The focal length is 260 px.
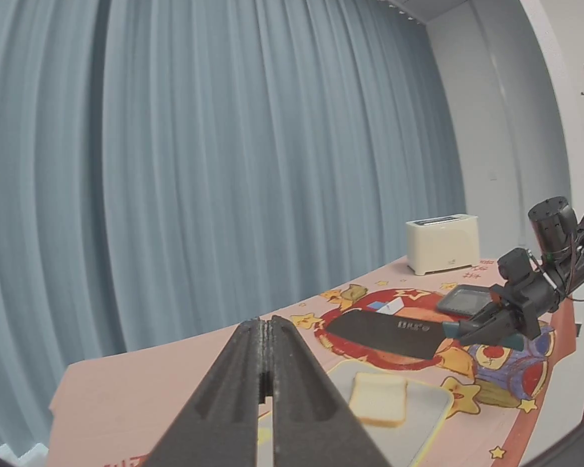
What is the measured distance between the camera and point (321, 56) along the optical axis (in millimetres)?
1404

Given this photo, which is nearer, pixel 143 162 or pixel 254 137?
pixel 143 162

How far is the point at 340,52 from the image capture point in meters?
1.516

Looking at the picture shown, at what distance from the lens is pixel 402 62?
6.582 feet

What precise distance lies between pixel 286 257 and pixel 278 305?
0.245 meters

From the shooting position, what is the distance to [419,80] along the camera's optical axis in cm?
216.5

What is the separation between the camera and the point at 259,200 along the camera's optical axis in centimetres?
122.2

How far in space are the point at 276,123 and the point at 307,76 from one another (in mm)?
419

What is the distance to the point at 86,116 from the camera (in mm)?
739

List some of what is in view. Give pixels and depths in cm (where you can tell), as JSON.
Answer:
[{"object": "toaster", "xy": [442, 242], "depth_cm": 78.8}, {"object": "knife", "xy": [388, 334]}, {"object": "bread", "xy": [378, 398], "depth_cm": 34.0}]

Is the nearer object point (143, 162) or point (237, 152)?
point (143, 162)

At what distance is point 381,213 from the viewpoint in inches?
67.56

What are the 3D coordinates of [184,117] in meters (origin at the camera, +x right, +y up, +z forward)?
(-0.462, 0.496, 0.986)

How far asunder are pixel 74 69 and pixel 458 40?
11.428 feet

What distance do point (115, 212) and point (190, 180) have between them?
339 mm

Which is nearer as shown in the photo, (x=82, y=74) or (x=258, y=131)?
(x=82, y=74)

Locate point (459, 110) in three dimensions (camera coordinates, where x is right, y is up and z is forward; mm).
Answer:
(1918, 1276, 2462)

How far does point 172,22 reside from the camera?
35.29 inches
